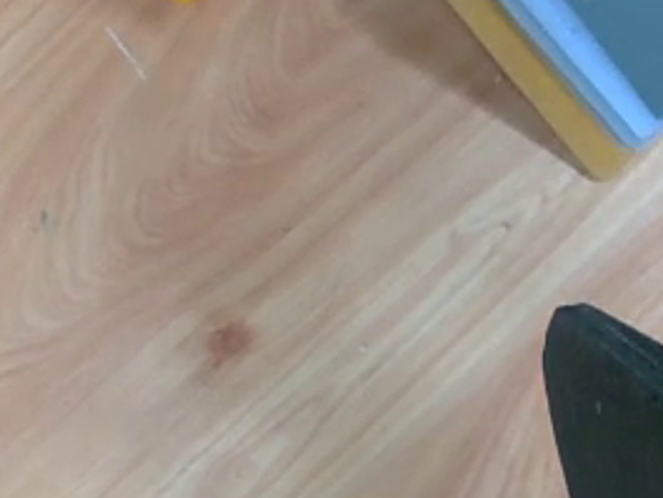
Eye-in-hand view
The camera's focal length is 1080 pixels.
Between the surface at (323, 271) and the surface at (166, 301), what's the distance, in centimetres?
5.4 cm
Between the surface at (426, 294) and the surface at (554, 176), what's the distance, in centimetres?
5.8 cm
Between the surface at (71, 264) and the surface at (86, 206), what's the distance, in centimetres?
2.0 cm
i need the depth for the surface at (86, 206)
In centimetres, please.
36.3 cm
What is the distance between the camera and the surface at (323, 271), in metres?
0.365 m
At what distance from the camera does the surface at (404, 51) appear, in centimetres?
36.6 cm
